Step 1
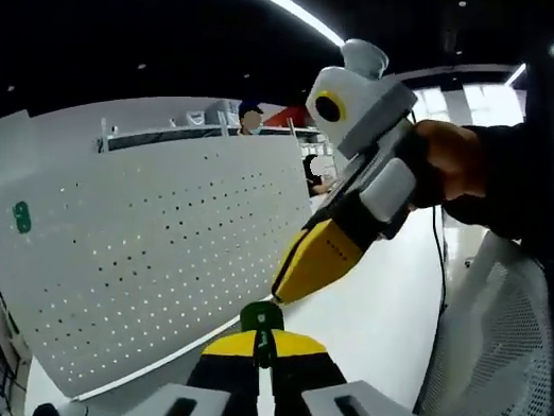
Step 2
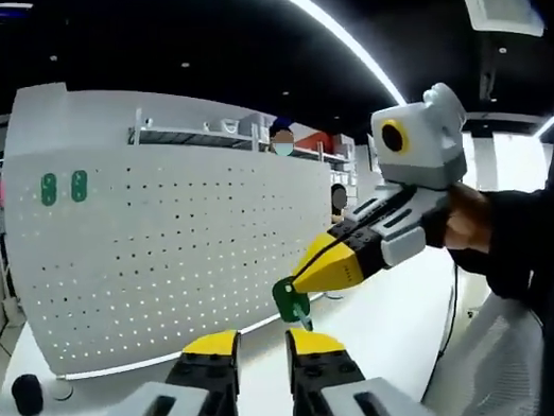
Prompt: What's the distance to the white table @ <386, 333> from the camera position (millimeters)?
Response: 374

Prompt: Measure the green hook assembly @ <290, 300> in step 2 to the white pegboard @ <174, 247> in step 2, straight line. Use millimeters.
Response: 245

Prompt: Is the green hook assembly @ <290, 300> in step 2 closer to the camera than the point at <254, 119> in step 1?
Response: Yes.

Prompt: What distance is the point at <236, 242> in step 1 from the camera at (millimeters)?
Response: 434

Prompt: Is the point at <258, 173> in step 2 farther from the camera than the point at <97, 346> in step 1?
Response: Yes.

